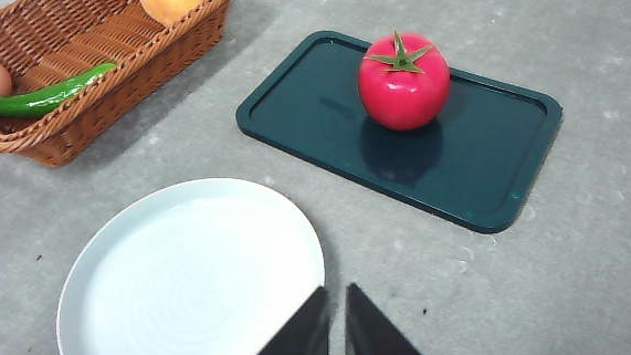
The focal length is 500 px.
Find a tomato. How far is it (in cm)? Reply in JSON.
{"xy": [403, 73], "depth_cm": 40.1}
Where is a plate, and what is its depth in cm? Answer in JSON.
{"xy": [177, 293], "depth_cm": 36.2}
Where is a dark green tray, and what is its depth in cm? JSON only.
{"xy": [466, 167], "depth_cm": 41.4}
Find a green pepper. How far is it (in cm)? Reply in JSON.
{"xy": [37, 103], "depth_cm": 45.1}
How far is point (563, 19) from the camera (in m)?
0.534
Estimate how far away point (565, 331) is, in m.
0.330
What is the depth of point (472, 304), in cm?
34.5
